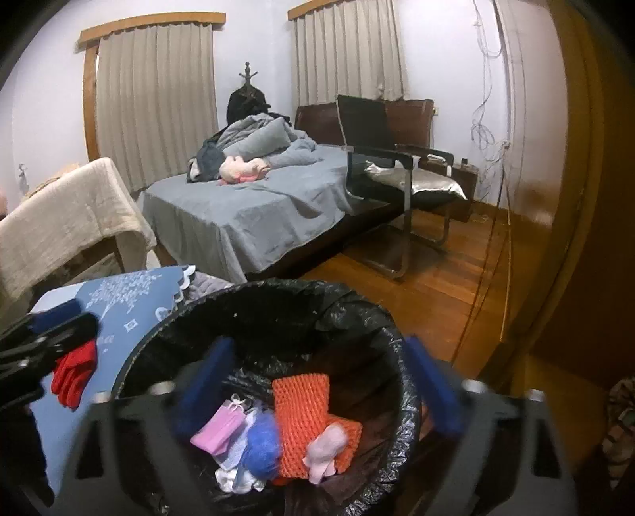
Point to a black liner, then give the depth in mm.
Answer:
(278, 286), 334 mm

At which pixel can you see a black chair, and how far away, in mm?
[397,175], 1110 mm

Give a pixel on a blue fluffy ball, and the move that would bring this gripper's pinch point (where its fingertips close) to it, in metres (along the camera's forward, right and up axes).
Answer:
(260,443), offset (0.103, -0.069, -0.169)

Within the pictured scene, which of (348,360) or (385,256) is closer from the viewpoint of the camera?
(348,360)

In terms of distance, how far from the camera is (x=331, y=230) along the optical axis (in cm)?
133.0

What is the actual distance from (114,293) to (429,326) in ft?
3.54

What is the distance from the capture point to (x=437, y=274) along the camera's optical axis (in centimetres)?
124.6

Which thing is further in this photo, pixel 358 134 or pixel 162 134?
pixel 162 134

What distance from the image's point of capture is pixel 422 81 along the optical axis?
1689mm

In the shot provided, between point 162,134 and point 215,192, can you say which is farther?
point 162,134

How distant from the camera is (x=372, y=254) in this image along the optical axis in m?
1.42

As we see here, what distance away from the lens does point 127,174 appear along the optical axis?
185.7cm

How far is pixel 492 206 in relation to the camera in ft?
5.98

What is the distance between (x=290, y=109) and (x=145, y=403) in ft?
11.79

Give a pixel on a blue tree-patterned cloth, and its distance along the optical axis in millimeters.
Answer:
[131, 302], 354 millimeters

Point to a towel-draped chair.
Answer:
(60, 222)

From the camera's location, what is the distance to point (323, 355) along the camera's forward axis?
1.007 ft

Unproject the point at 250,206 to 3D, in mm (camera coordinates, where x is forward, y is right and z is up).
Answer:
(922, -268, 257)

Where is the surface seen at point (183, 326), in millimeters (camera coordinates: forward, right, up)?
(304, -190, -79)

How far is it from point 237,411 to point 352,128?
1.31 metres

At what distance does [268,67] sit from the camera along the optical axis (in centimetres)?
251.3

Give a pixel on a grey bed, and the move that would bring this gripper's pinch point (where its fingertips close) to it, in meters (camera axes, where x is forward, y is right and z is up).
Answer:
(246,214), offset (0.771, -0.276, 0.253)

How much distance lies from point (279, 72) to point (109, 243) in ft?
10.96
